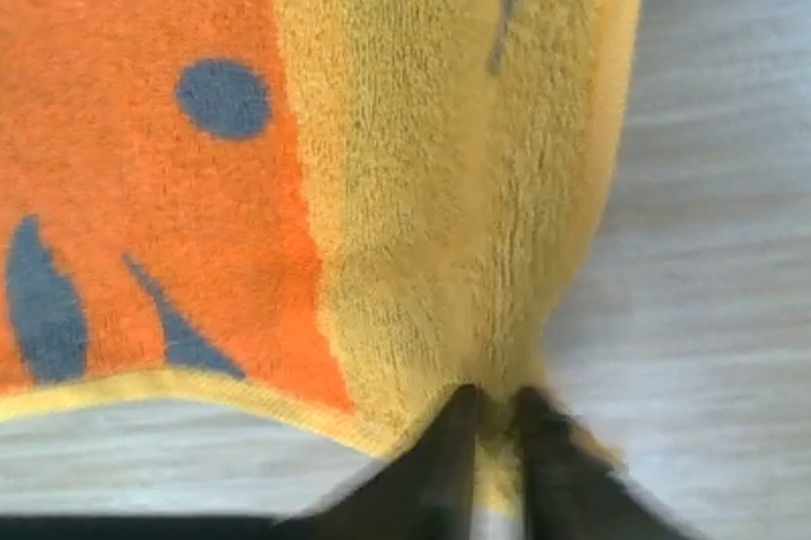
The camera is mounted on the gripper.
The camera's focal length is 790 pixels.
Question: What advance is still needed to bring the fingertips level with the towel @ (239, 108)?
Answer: 5.4 centimeters

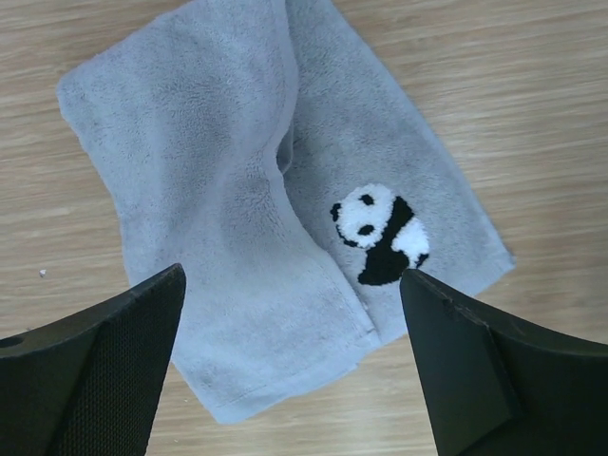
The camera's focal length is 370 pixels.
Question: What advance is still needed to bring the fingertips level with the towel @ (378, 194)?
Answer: 7.6 centimeters

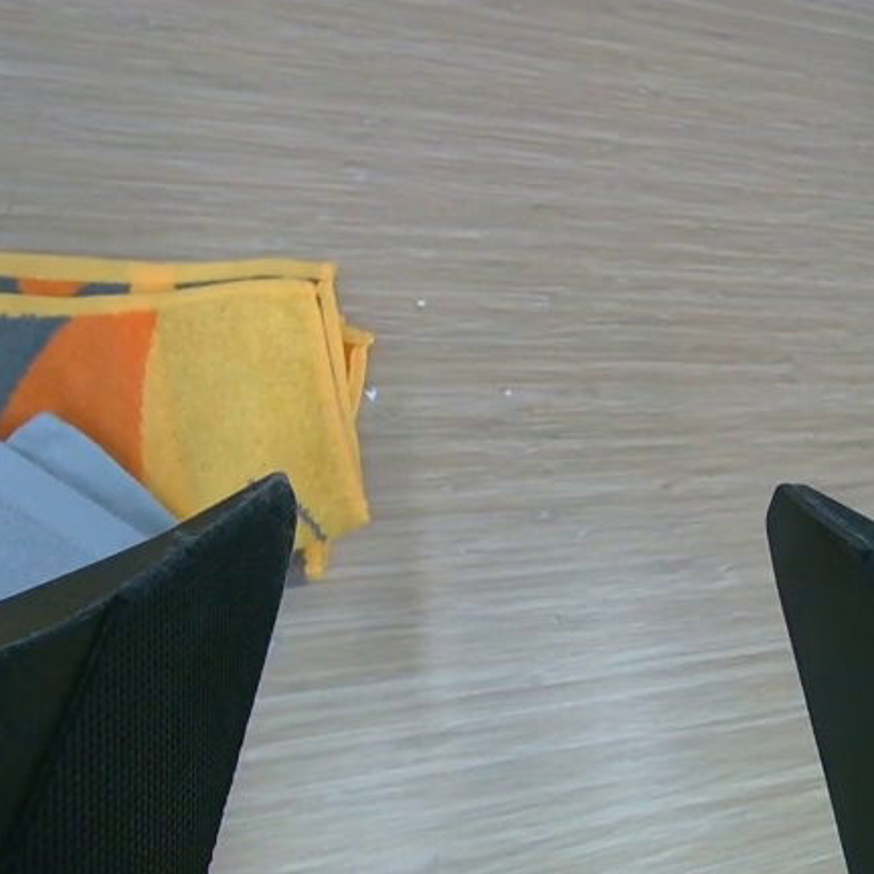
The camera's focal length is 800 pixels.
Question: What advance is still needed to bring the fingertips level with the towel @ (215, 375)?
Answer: 13.8 centimeters

